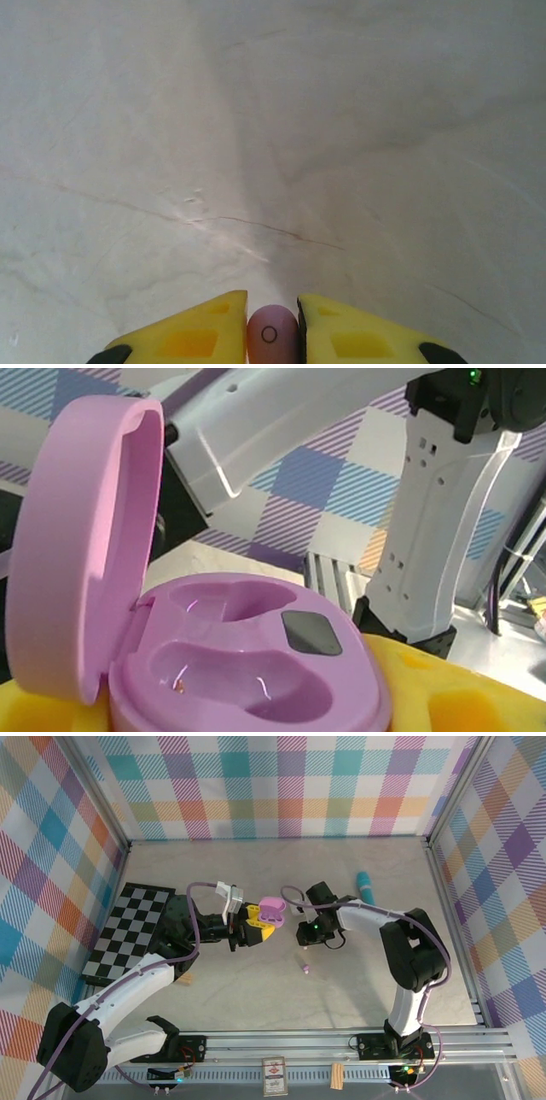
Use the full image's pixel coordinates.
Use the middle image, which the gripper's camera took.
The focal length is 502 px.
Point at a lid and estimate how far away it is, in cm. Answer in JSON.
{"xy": [80, 545], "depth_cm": 5.2}
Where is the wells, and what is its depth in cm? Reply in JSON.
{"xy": [208, 666], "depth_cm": 7.1}
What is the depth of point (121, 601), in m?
0.089
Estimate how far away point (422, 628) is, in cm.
40.9
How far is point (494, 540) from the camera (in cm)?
76.6
